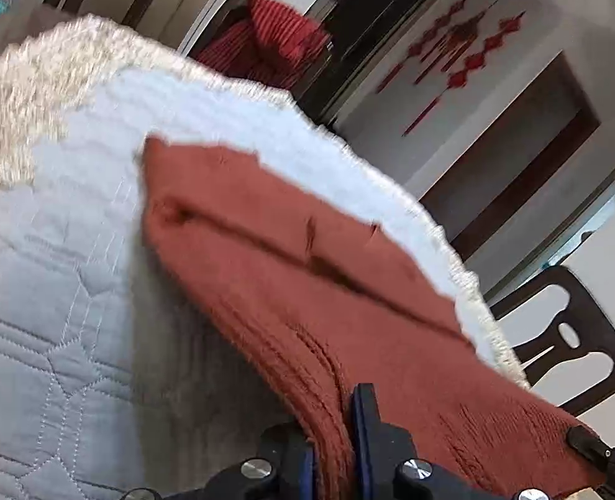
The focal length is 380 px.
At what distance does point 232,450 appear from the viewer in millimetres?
160

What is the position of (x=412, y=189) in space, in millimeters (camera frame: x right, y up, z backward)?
(738, 437, -2646)

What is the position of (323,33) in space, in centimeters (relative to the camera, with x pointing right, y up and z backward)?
(3.9, 68.8, -107.6)

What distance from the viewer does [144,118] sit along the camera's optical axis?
1.125ft

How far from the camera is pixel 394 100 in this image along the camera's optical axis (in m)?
3.11

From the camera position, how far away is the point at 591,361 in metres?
0.74

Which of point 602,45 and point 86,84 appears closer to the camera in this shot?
point 86,84

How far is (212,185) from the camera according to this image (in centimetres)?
27.6

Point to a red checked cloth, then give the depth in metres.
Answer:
(271, 40), 1.018 metres

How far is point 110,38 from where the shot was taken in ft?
1.53

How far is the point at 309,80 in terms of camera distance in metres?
1.16

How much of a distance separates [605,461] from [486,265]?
3132 millimetres

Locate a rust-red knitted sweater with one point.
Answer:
[314, 289]

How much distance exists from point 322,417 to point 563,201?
3266mm

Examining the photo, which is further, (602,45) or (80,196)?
(602,45)

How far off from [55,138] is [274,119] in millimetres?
395

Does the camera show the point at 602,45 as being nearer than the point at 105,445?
No

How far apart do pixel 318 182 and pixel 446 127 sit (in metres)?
2.31

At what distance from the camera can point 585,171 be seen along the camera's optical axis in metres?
2.46
